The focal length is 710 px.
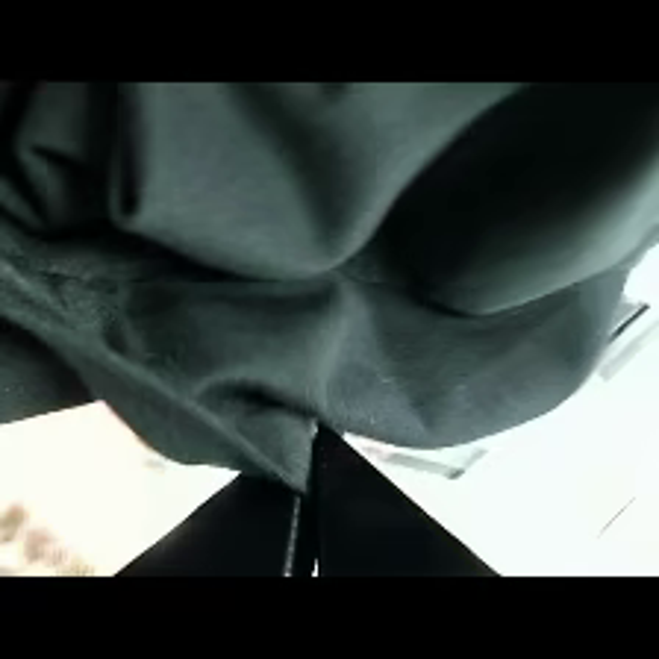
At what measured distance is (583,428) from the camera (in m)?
0.40

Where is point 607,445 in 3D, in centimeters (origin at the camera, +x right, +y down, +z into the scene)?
(17.7, 6.2, 41.5)

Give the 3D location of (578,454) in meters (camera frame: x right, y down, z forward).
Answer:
(0.154, 0.065, 0.402)

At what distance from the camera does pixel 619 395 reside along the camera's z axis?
1.342 feet

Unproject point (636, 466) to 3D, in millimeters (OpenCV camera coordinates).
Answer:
(205, 79, 439)

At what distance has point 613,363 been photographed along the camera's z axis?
39.6 cm

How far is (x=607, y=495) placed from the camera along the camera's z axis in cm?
43.3

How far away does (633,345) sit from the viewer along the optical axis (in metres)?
0.40

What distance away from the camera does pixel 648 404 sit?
427 mm

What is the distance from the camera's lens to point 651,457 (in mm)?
444

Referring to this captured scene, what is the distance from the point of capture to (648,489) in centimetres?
45.7

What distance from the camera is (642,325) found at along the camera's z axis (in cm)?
40.1
